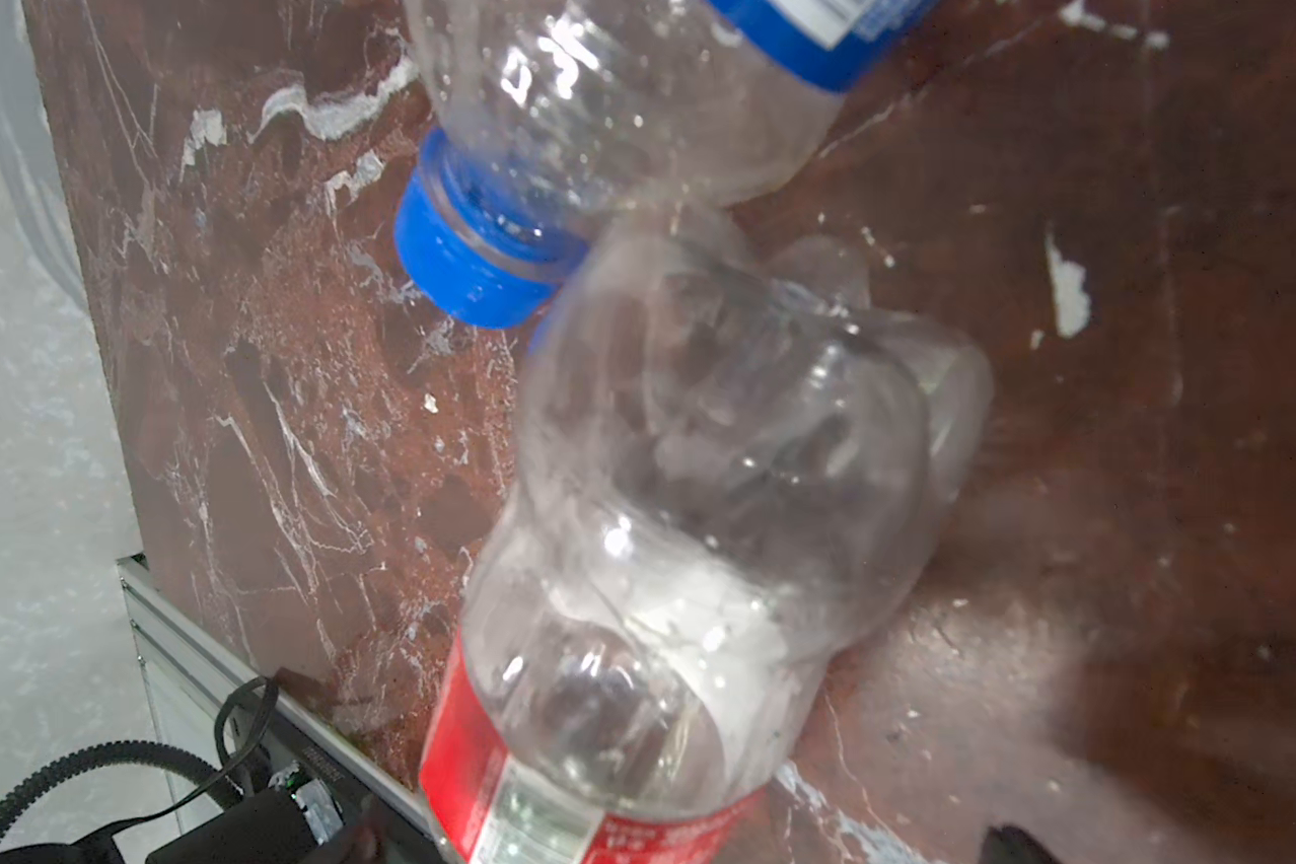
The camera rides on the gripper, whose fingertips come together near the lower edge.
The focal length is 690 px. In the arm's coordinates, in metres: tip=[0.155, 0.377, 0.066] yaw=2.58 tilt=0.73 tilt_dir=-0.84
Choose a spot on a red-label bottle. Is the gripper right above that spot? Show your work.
Red-label bottle: pixel (673, 537)
Going straight down, the gripper lands at: (690, 832)
Offset right in the image ≈ 0.003 m
Offset up in the image ≈ 0.046 m
Image right, in the arm's axes = (cos(yaw), sin(yaw)) = (cos(2.58), sin(2.58)) = (-0.846, 0.533)
Image up, in the arm's axes = (-sin(yaw), cos(yaw)) = (-0.533, -0.846)
Move = offset right · image right + offset up · image up = 0.003 · (-0.846, 0.533) + 0.046 · (-0.533, -0.846) = (-0.027, -0.037) m
New position = tip + move = (0.155, 0.377) + (-0.027, -0.037) = (0.128, 0.340) m
Distance to move = √((-0.027)² + (-0.037)²) = 0.046 m
Lined up (within 0.02 m)? 0.046 ≥ 0.02, so no
